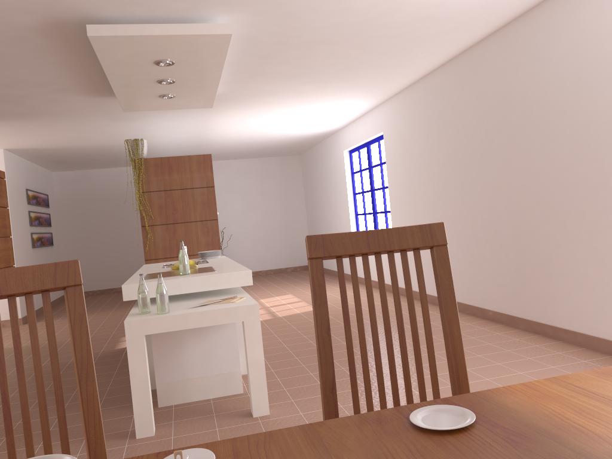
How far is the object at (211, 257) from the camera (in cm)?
539.1
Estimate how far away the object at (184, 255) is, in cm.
363.6
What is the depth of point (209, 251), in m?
5.380
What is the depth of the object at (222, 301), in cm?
325.4
